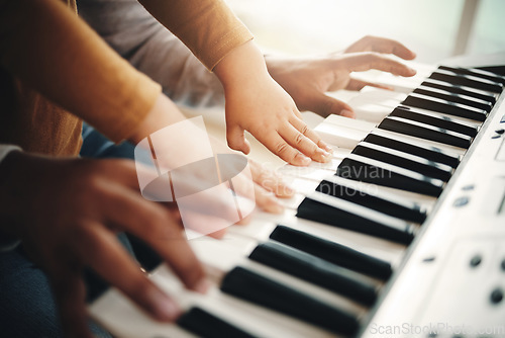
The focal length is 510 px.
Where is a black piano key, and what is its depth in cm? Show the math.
Position in the image: (314, 271)
Opposite edges: (256, 247), (376, 296)
Span in pixels = sqrt((376 - 256)^2 + (296 - 247)^2) = 130 px
True span: about 8.1 cm
Depth = focal length * true span / span in pixels = 510 * 8.1 / 130 = 31.8 cm
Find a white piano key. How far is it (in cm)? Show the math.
Position in the image: (321, 232)
Opposite edges: (228, 228), (404, 248)
Span in pixels = sqrt((404 - 228)^2 + (248 - 228)^2) = 177 px
True span: about 12.0 cm
Depth = focal length * true span / span in pixels = 510 * 12.0 / 177 = 34.6 cm
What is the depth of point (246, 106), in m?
0.445
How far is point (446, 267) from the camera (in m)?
0.321
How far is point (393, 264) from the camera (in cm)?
32.2
